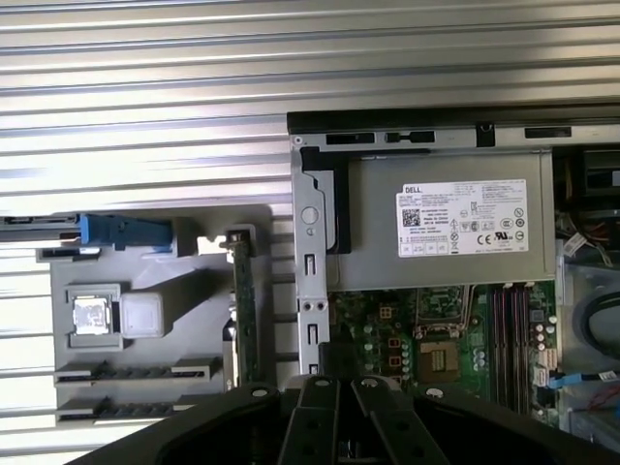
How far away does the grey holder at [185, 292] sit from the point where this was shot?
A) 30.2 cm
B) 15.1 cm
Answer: A
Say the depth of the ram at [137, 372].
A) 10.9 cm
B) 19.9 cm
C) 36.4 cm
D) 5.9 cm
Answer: C
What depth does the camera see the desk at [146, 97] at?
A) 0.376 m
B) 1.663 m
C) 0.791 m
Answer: A
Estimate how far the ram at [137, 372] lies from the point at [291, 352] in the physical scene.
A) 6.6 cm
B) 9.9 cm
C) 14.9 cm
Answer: C
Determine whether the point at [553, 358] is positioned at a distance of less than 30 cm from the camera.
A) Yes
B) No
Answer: B
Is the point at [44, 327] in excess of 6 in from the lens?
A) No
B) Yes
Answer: B
